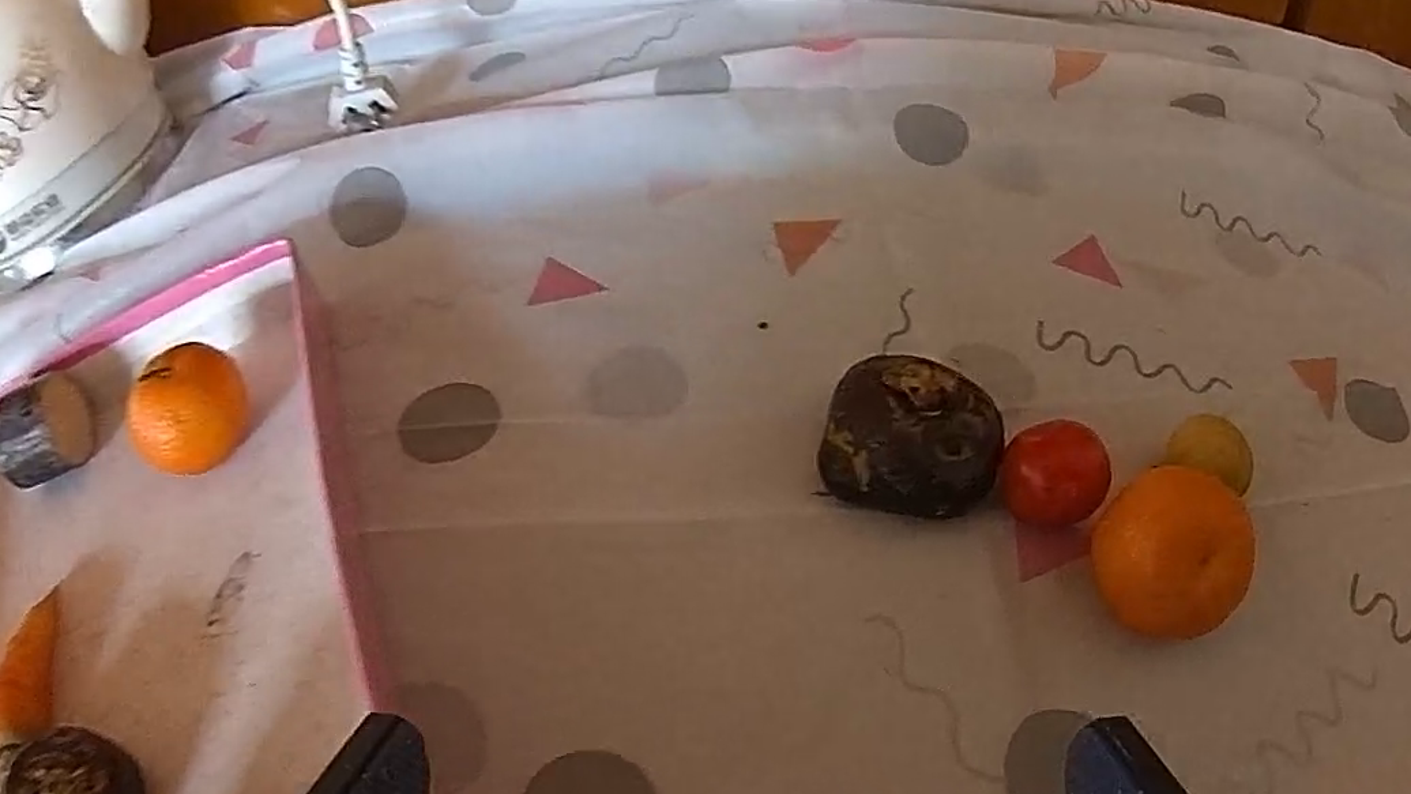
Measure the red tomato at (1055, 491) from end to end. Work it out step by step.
Actual span ≈ 2.8 cm
Edge pixels: (1055, 420), (1055, 530)
Span in the image = 530 - 420 = 110 px
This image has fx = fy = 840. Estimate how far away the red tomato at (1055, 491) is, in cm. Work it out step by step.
Depth = focal length · actual span / span in the image = 840 · 2.8 / 110 = 21.4 cm
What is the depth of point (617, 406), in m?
0.24
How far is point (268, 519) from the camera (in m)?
0.21
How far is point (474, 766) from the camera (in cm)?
17.1
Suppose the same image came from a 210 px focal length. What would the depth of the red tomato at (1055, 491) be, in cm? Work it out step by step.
Depth = focal length · actual span / span in the image = 210 · 2.8 / 110 = 5.3 cm
